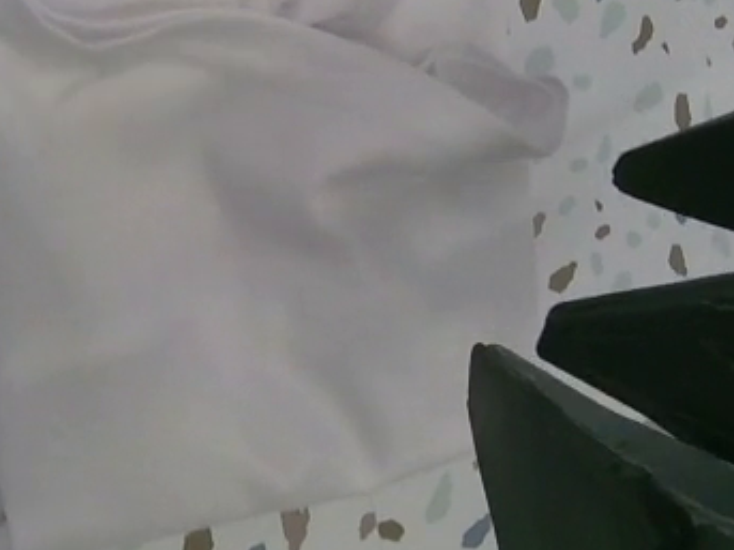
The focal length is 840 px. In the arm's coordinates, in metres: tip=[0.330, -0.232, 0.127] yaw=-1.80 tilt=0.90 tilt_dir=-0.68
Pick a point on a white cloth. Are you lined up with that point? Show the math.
White cloth: pixel (247, 129)
Spot straight below the gripper: (48, 283)
Gap right in the picture ≈ 0.067 m
Gap up in the picture ≈ 0.047 m
Picture right, in the arm's axes = (cos(yaw), sin(yaw)) = (cos(-1.80), sin(-1.80)) = (-0.227, -0.974)
Picture up, in the arm's axes = (-sin(yaw), cos(yaw)) = (0.974, -0.227)
Move = gap right · picture right + gap up · picture up = 0.067 · (-0.227, -0.974) + 0.047 · (0.974, -0.227) = (0.031, -0.076) m
New position = tip + move = (0.330, -0.232) + (0.031, -0.076) = (0.361, -0.308) m
Distance to move = √(0.031² + (-0.076)²) = 0.082 m
Lined up (within 0.02 m)? 0.082 ≥ 0.02, so no
